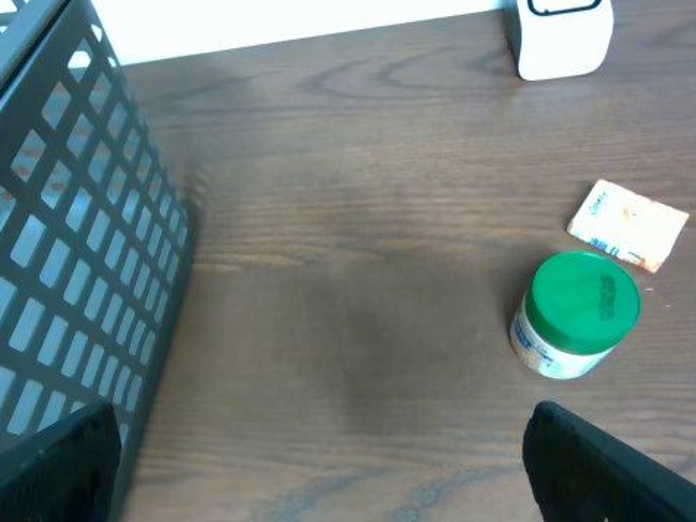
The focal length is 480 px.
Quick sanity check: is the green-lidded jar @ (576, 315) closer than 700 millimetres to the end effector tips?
yes

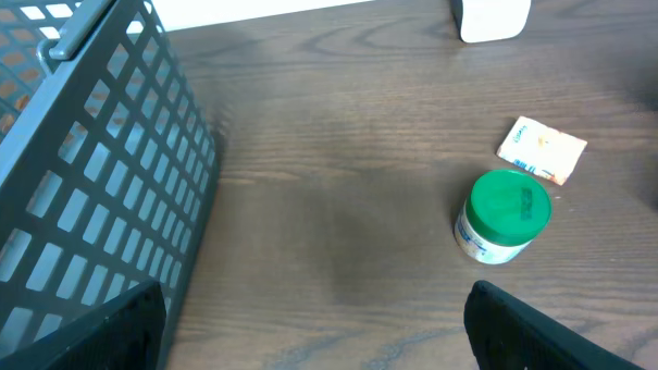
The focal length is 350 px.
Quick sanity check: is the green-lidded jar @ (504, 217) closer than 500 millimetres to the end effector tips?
yes

